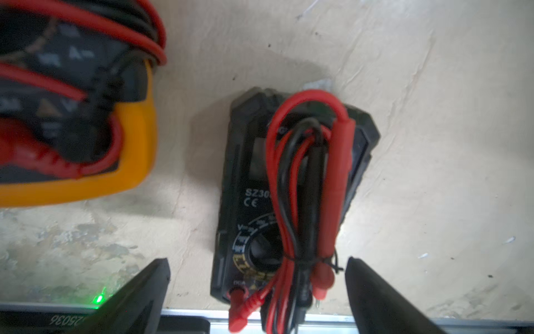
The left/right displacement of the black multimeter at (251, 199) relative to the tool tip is 3mm to the left.
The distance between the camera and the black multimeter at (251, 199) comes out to 86mm.
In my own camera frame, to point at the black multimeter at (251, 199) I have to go up.
